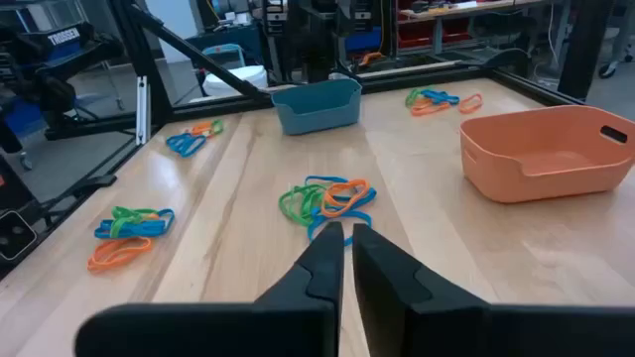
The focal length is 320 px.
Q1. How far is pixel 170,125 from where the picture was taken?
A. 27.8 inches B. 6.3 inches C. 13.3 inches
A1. A

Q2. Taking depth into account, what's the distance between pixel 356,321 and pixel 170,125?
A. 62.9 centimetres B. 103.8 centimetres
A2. A

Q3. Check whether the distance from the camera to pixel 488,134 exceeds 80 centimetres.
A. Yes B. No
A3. B

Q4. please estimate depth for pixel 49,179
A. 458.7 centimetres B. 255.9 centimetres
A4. B

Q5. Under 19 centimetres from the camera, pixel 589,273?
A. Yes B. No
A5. B

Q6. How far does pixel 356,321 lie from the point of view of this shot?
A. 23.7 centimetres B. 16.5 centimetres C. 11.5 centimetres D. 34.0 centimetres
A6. A

